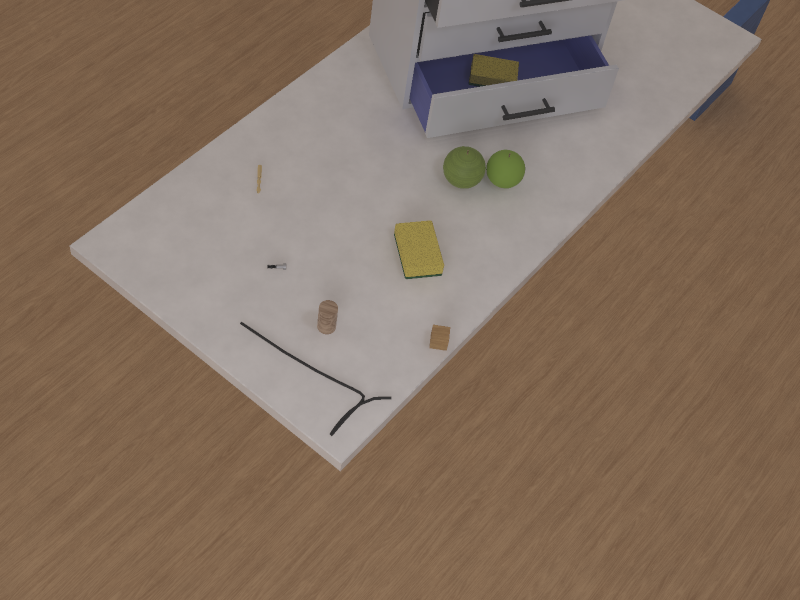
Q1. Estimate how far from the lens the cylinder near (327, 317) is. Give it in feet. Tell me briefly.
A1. Looks like 7 ft.

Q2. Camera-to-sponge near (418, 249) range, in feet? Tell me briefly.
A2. Somewhere near 7 ft.

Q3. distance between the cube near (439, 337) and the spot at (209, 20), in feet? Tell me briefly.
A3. They're about 7 ft apart.

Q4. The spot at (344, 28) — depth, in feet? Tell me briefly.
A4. The camera is 13 ft from the spot at (344, 28).

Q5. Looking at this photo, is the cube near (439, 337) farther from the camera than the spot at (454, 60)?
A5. No.

